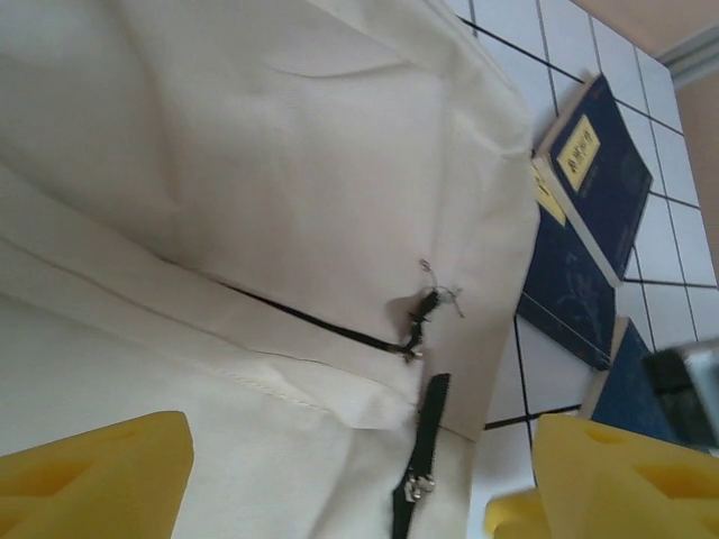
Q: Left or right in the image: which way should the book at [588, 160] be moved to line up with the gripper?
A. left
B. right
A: A.
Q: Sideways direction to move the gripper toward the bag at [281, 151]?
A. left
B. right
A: A.
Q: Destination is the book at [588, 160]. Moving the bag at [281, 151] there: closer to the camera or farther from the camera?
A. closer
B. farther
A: B.
